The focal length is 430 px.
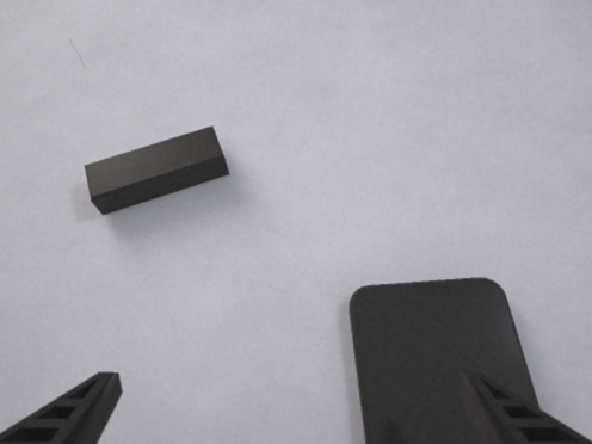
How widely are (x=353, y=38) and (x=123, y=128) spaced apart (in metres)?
0.156

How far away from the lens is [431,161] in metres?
0.238

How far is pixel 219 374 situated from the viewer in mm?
185

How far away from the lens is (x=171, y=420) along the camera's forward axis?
0.176 metres

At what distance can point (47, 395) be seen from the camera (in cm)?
18.2

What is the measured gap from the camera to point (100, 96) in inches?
10.72

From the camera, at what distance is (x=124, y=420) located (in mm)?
176

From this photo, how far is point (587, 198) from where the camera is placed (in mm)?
223

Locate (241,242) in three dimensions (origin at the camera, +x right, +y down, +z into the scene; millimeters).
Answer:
(-27, 11, 217)

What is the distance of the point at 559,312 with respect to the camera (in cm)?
19.4

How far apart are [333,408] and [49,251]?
16.0cm

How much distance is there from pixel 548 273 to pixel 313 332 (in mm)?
114

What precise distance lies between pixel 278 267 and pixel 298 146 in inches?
2.97

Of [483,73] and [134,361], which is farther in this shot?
[483,73]

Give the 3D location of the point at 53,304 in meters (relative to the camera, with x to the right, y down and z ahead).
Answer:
(-0.116, 0.040, 0.204)

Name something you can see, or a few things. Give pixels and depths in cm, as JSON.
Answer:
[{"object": "phone", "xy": [429, 425], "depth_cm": 16.4}]
